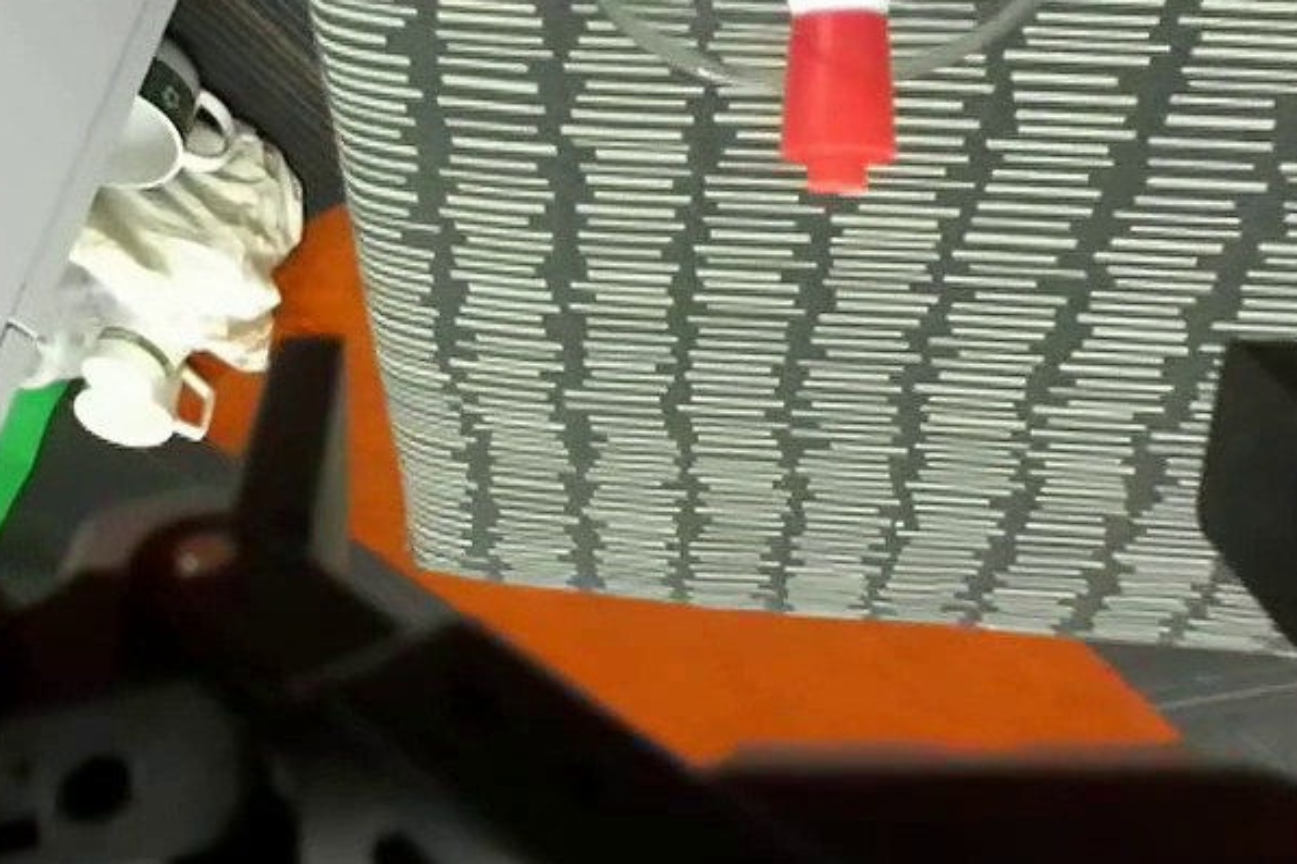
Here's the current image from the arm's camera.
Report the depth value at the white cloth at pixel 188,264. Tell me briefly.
120.0 cm from the camera.
